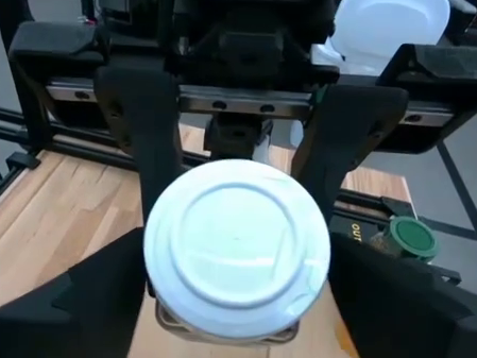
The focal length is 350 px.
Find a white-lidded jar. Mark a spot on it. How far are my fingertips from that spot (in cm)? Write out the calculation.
Where the fingertips would meet: pixel (240, 245), depth ≈ 10.9 cm
White-lidded jar: pixel (237, 237), depth ≈ 8.2 cm
Ahead = object depth - fingertip depth = 8.2 - 10.9 = -2.7 cm
Right of the fingertips ≈ -0.3 cm
Down from the fingertips ≈ -0.6 cm
Straight-line distance = √(ahead² + right² + down²) = √((-2.7)² + (-0.3)² + (-0.6)²) = 2.8 cm
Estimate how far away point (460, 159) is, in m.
2.211
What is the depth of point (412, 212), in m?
0.671
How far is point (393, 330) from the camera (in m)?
0.074
